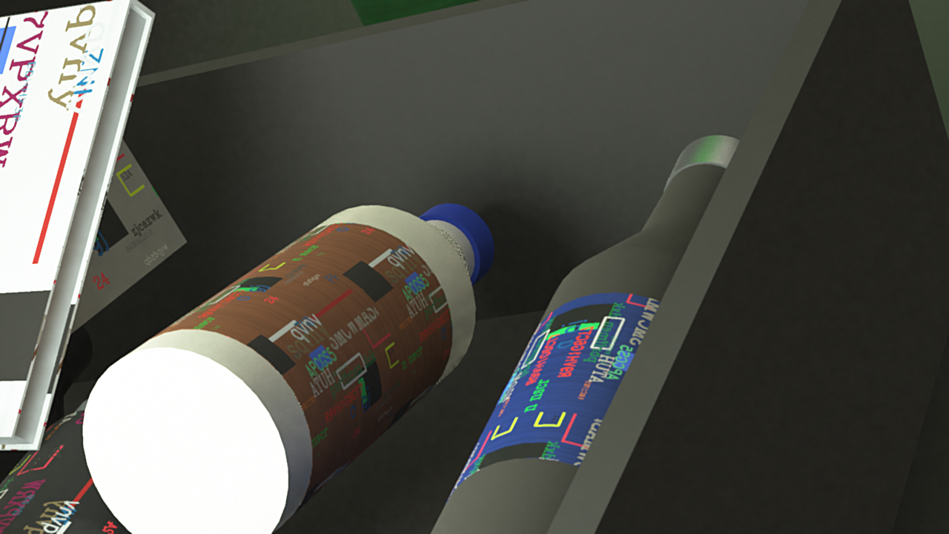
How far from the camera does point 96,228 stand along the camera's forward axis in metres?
0.714

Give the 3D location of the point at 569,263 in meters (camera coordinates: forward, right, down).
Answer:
(0.827, 0.034, -0.001)

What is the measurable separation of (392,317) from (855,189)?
5.56 inches

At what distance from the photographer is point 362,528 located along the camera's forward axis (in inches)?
29.21

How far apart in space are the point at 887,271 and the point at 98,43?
25.7 centimetres

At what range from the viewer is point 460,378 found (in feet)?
2.672

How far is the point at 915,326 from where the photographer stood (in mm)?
696

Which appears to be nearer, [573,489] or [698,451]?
[573,489]

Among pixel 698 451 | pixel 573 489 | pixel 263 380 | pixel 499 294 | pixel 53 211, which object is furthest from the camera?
pixel 499 294

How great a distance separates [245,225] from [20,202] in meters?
0.154

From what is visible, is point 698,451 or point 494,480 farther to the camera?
point 494,480

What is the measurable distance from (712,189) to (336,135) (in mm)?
188

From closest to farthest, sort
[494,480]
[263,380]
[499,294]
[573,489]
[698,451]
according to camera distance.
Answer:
[573,489], [698,451], [494,480], [263,380], [499,294]

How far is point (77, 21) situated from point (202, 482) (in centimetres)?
18.3

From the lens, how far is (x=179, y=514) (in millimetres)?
640

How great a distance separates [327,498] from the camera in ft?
2.521

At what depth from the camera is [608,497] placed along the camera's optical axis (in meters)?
0.469

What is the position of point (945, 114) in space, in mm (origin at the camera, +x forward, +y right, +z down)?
(880, 180, -58)

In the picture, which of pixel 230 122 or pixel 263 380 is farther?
pixel 230 122

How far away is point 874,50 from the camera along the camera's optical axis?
0.702m

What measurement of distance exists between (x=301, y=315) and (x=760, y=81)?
0.647ft

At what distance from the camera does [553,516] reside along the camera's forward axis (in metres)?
0.538

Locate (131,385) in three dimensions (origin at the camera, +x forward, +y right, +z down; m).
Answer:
(0.632, -0.094, 0.032)
